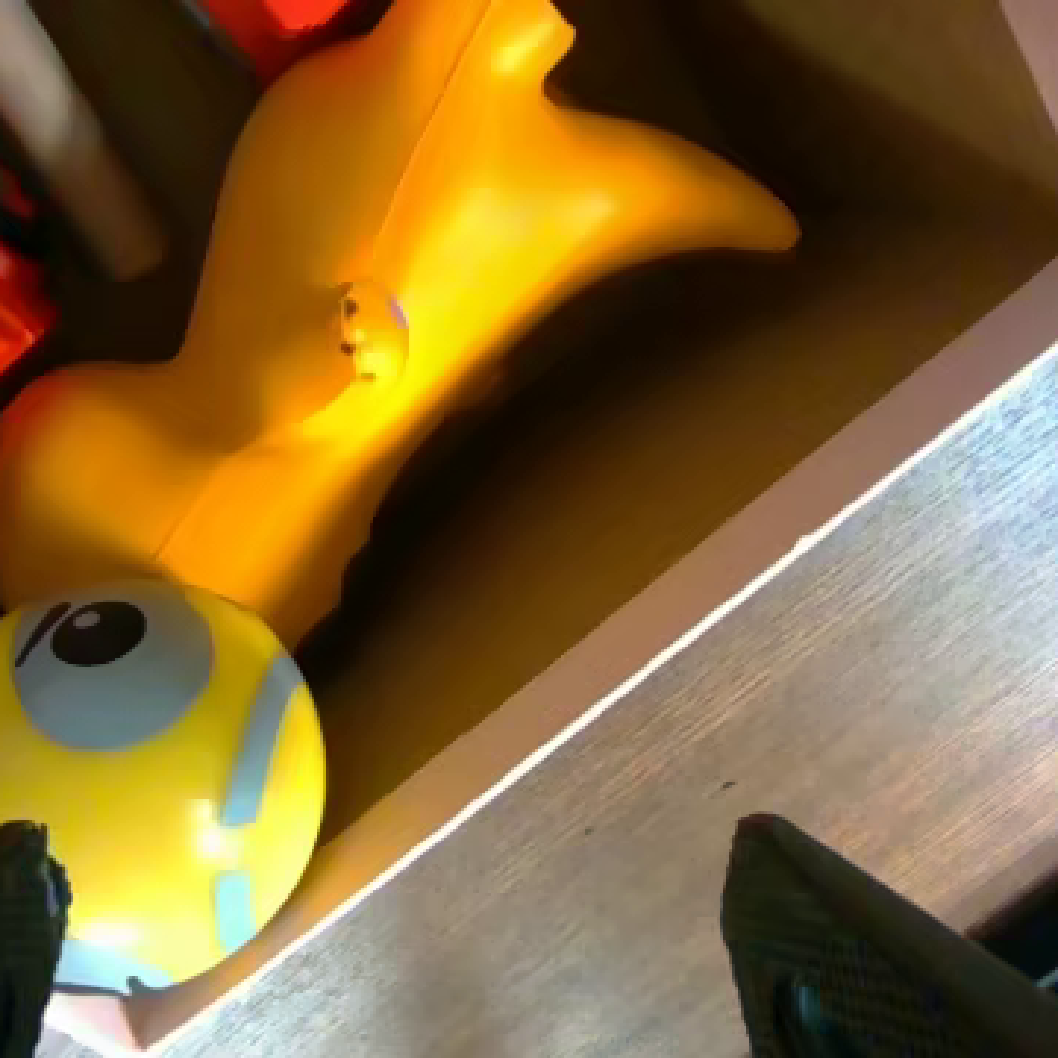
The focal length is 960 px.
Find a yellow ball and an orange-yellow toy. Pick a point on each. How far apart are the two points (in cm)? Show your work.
Yellow ball: pixel (119, 721), depth ~ 12.6 cm
Orange-yellow toy: pixel (433, 201), depth ~ 14.0 cm
Difference across the image ~ 8.5 cm
Depth difference = 14.0 - 12.6 = 1.4 cm
Straight-line distance = sqrt(difference across the image**2 + depth difference**2) = sqrt(8.5**2 + 1.4**2) = 8.6 cm
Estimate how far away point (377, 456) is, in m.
0.155
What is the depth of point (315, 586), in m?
0.167
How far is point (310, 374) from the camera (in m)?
0.144
